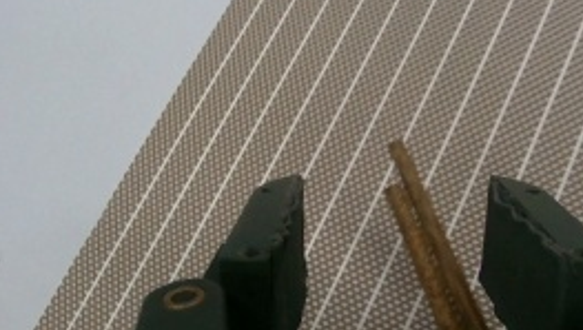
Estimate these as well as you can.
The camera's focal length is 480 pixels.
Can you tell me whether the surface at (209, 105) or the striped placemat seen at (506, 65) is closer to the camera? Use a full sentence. Of the surface at (209, 105) and the striped placemat seen at (506, 65), the shallower in depth is the striped placemat seen at (506, 65).
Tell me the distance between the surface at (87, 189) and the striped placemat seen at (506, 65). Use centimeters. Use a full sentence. Taking depth into account, the surface at (87, 189) and the striped placemat seen at (506, 65) are 15.6 centimeters apart.
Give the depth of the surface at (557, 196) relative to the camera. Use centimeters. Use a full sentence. From where the picture was taken, the surface at (557, 196) is about 13.7 centimeters away.
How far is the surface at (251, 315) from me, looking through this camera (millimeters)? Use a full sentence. The camera is separated from the surface at (251, 315) by 74 millimeters.
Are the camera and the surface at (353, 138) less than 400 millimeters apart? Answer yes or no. Yes.
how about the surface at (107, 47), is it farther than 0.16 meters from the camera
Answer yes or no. Yes.
